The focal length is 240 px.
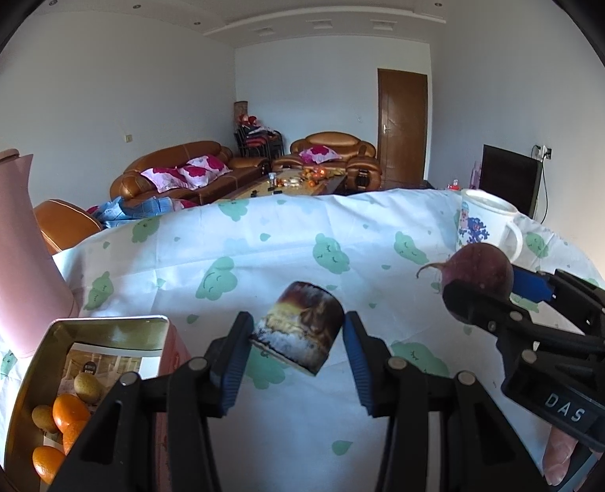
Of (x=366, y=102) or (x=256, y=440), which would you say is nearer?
(x=256, y=440)

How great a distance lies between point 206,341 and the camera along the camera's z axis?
19.3 cm

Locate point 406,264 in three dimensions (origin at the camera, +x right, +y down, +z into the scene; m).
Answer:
(0.138, 0.024, 0.300)

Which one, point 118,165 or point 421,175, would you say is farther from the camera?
point 421,175

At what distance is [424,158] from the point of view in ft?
12.16

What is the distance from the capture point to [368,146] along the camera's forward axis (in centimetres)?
345.9

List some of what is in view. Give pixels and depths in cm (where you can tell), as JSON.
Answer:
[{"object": "worktop", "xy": [264, 240], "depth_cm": 31.4}, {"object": "person", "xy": [559, 457]}, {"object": "open tin box", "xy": [108, 325], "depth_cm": 14.8}]

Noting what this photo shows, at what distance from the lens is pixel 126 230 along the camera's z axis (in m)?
0.28

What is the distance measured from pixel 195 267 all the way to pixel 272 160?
374.2 cm

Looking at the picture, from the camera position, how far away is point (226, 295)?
0.823 ft

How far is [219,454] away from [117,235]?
1.026ft

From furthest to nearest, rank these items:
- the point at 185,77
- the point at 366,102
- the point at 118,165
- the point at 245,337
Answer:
the point at 366,102 > the point at 185,77 > the point at 118,165 > the point at 245,337

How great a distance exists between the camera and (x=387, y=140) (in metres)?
3.73

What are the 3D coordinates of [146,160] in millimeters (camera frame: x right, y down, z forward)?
(-1699, -964, 2131)

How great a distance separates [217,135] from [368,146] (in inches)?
97.25

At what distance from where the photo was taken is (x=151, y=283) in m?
0.26

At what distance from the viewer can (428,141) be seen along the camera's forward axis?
11.613 feet

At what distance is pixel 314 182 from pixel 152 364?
1.91 metres
